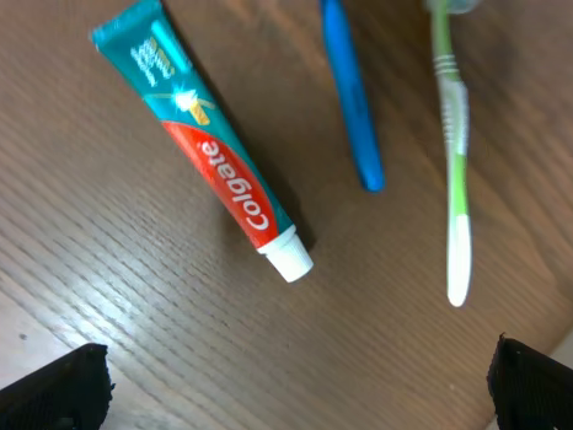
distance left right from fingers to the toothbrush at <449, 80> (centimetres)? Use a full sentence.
In the left-right direction, the toothbrush at <449, 80> is displaced from the claw by 8.0 cm to the right.
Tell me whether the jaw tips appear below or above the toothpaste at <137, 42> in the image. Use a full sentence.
The jaw tips appear below the toothpaste at <137, 42> in the image.
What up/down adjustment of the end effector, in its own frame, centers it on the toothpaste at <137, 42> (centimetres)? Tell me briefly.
Go 6.6 cm up.
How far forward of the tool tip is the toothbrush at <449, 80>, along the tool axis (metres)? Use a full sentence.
The along-axis distance from the fingertips to the toothbrush at <449, 80> works out to 0.141 m.
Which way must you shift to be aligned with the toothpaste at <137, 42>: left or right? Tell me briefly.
Measured against the claw, the toothpaste at <137, 42> lies left.
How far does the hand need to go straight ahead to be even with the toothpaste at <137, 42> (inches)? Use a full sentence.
The approach-axis offset between the TCP and the toothpaste at <137, 42> is 4.9 in.
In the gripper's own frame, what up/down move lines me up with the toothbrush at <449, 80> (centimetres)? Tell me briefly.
Shift 4.8 cm up.
